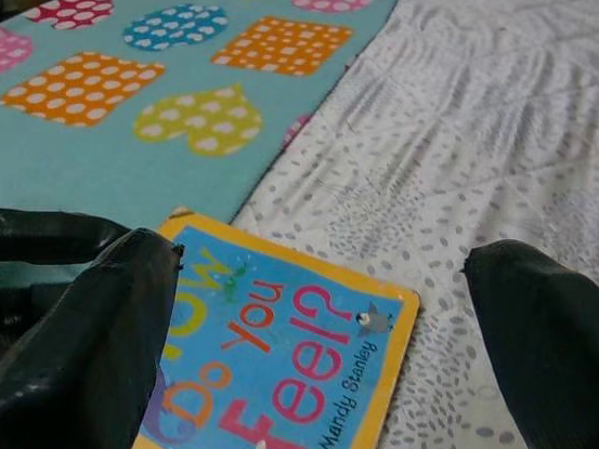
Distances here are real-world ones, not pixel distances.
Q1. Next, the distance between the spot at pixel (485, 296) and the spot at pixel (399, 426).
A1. It comes to 6.3 in.

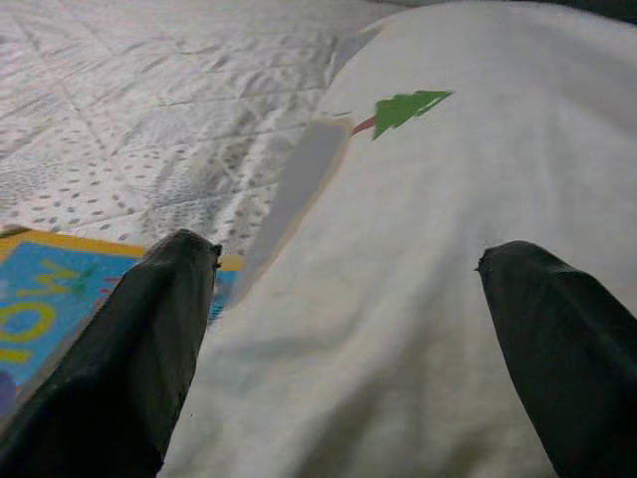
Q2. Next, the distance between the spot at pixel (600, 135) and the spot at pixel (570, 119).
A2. It comes to 0.6 in.

